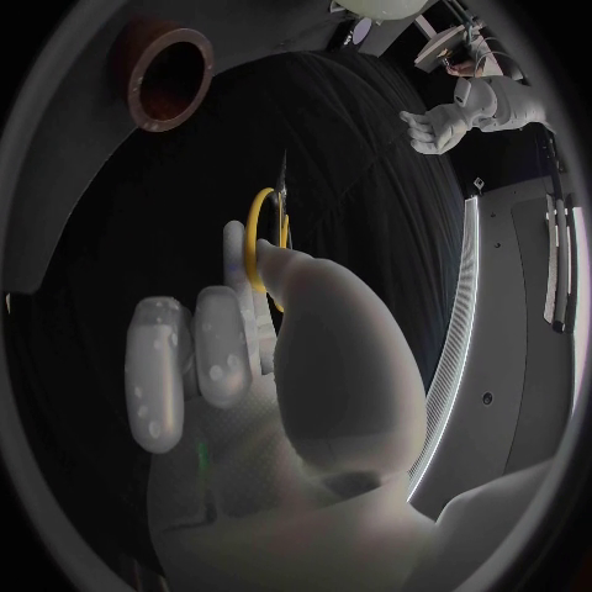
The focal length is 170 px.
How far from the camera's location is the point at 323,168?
615mm

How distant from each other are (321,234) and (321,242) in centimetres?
2.4

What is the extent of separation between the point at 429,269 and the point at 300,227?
1102 mm

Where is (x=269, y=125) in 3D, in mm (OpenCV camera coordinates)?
(-85, -524, 506)

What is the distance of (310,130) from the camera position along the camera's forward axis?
58.2 centimetres

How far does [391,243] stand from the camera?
0.806 metres

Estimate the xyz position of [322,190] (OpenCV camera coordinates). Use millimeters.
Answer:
(125, -341, 615)

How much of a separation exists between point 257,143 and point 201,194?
0.248 metres

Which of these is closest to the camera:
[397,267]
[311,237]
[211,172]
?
[211,172]

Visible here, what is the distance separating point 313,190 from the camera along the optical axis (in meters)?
0.598

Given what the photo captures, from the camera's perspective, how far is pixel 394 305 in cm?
82.5

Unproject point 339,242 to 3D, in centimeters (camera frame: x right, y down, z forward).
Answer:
(20.1, -17.8, 66.3)

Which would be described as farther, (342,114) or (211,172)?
(342,114)

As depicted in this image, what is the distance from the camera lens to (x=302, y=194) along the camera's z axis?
0.578 m

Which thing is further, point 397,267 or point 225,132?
point 397,267

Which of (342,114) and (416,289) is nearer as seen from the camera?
(342,114)

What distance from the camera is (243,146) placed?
1.554 ft

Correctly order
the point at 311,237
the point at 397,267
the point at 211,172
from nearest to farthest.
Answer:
the point at 211,172, the point at 311,237, the point at 397,267

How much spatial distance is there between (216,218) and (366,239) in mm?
650

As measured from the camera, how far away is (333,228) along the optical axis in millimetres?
647

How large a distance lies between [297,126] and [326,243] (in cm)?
42.3

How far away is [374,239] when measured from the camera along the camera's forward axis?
751 mm

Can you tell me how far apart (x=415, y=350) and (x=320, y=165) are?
1.091m
